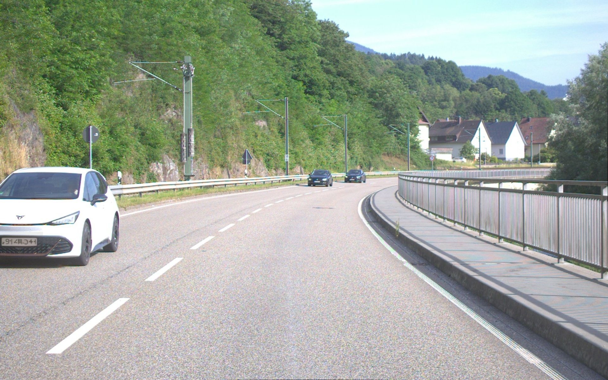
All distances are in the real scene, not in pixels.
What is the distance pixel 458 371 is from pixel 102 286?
675cm

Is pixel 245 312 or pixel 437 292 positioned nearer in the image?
pixel 245 312

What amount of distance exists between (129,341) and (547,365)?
141 inches

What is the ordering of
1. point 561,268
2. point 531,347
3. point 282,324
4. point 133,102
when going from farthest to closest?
1. point 133,102
2. point 561,268
3. point 282,324
4. point 531,347

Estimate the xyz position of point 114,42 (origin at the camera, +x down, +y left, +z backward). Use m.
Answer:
(-9.47, 12.43, -71.87)

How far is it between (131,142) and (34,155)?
17.2m

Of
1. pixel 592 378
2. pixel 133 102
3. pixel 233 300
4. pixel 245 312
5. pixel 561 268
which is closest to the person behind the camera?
pixel 592 378

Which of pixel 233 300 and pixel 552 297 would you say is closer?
pixel 552 297

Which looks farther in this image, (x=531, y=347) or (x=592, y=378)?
(x=531, y=347)

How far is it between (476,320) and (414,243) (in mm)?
11600

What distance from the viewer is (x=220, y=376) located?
8.01m

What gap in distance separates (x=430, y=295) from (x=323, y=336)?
367 centimetres

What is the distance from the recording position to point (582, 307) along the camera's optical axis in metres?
10.8

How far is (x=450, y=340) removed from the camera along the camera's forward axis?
9.98 metres

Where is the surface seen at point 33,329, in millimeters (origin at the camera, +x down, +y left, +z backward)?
(1344, 2532, -10235)

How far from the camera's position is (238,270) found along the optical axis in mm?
16593

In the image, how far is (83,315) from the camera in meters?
11.2

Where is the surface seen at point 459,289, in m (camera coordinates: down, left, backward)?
(1.36, -2.09, -14.42)

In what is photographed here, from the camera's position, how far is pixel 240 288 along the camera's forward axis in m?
14.0

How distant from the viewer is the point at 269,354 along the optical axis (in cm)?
901

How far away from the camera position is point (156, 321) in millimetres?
10862

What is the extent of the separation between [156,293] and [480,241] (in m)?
9.41

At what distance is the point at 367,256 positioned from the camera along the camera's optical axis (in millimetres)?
19460
